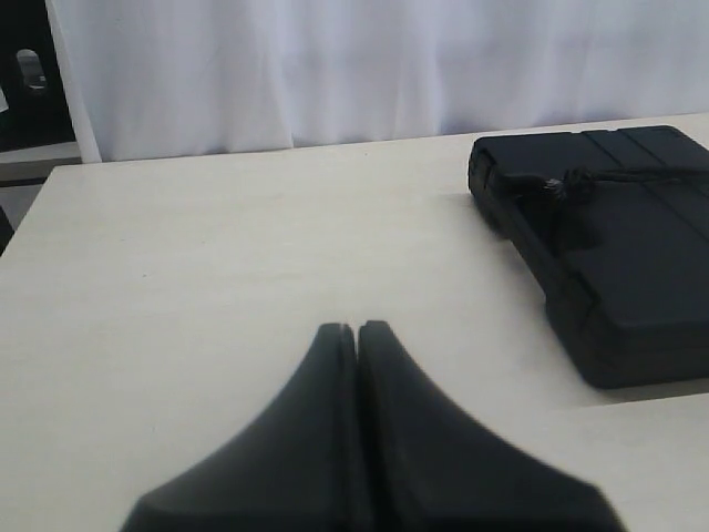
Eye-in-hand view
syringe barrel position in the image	not in frame
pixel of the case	(630, 255)
